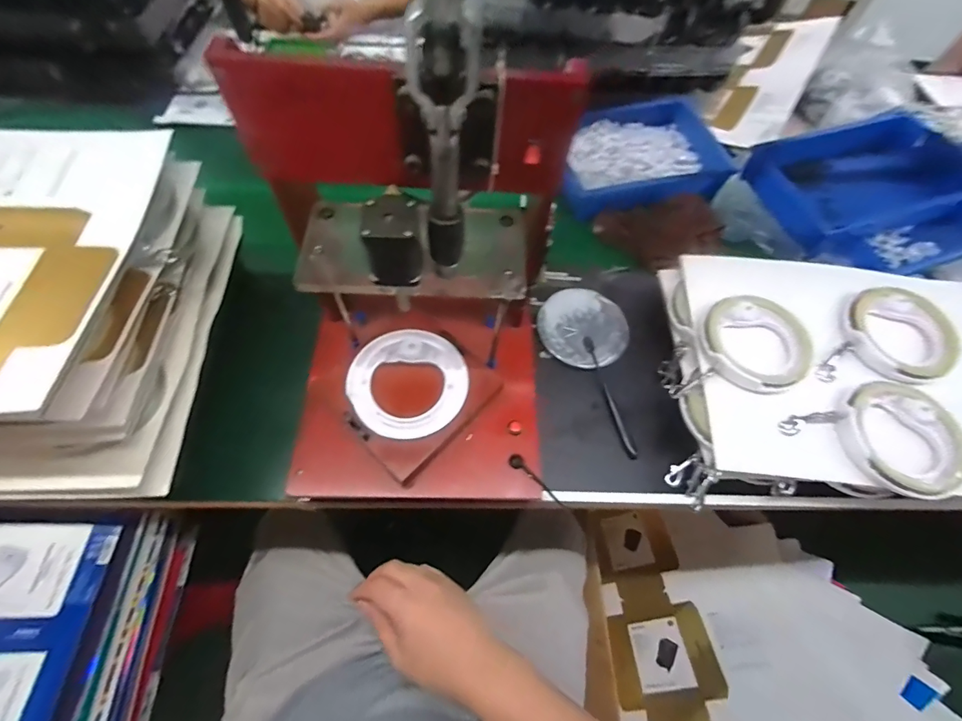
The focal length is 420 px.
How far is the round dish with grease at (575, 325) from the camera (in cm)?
62.3
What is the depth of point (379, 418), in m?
0.479
